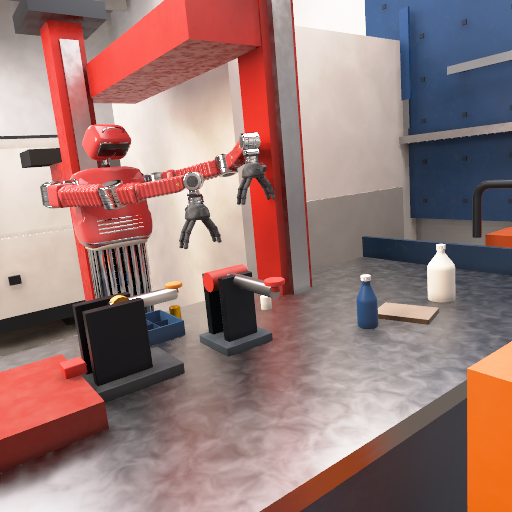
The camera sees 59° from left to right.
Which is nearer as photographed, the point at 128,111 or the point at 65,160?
the point at 65,160

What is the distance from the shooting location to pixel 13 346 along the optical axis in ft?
14.287

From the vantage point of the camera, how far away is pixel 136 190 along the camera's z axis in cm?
169.5

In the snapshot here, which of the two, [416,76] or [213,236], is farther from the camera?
[416,76]

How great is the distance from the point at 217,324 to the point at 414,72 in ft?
8.391

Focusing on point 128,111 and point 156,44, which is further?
point 128,111

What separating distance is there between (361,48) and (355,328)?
2130mm

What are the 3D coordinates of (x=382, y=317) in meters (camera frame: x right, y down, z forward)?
(0.451, 0.219, 1.607)

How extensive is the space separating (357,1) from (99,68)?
7.418 feet

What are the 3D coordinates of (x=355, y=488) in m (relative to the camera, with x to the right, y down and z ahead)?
(0.218, 0.510, 0.989)

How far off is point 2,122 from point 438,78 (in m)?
6.226

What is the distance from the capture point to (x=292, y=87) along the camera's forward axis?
1.890m

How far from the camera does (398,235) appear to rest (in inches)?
127.14

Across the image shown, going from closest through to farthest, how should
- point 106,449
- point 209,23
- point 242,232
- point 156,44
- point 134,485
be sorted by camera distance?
point 134,485, point 106,449, point 209,23, point 156,44, point 242,232

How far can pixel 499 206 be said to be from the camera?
9.402ft

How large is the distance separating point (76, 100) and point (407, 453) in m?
2.390

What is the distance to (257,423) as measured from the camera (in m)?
1.022

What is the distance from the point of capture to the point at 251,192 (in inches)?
81.16

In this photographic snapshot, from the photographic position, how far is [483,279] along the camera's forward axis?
6.507 feet

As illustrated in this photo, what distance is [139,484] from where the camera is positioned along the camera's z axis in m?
0.854

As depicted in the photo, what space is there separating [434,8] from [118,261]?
2.613m

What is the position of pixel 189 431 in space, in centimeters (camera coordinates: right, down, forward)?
(-15.0, 39.6, 101.5)

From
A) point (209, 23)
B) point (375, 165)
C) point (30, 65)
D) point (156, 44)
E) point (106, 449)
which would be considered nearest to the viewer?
point (106, 449)
